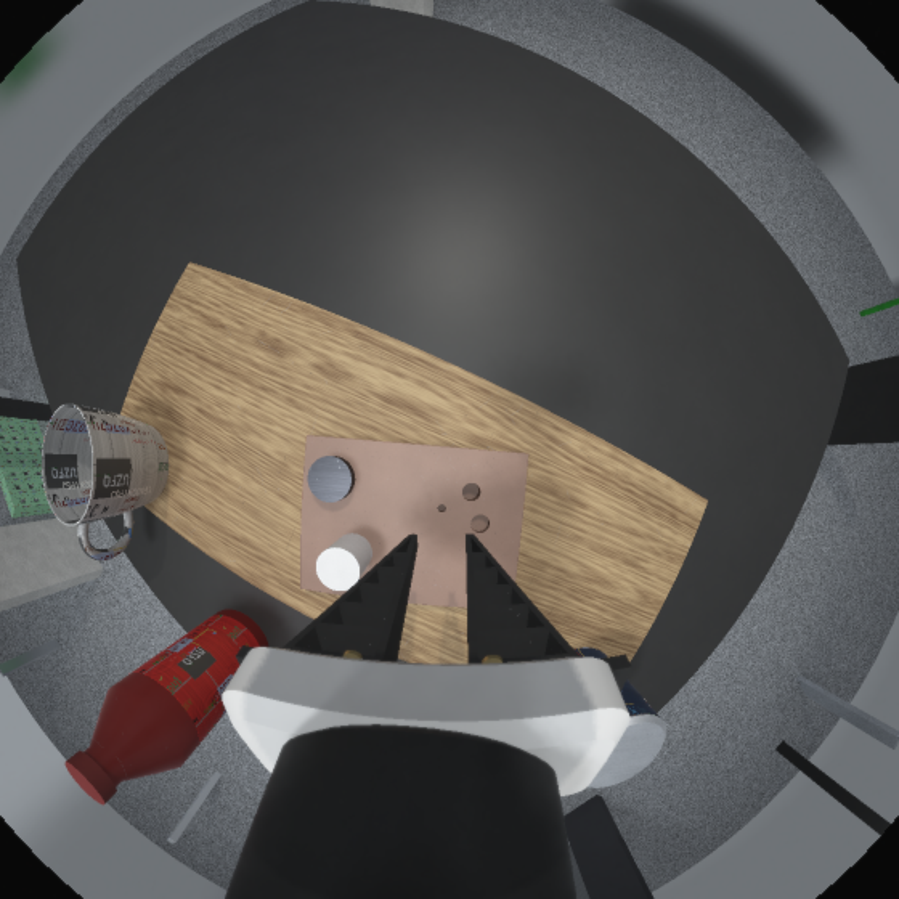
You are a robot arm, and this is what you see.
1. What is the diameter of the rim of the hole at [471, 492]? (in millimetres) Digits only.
13
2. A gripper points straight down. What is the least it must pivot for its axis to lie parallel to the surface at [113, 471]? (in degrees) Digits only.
2
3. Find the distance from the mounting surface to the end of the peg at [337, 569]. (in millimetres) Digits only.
44
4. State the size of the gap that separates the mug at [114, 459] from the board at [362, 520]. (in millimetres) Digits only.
144
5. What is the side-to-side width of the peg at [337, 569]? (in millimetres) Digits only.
28
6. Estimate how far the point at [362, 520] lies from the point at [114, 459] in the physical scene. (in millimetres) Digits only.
200
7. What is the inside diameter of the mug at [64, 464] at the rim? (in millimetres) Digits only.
91
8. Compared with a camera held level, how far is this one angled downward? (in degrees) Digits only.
88
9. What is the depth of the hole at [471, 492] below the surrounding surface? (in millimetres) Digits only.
13
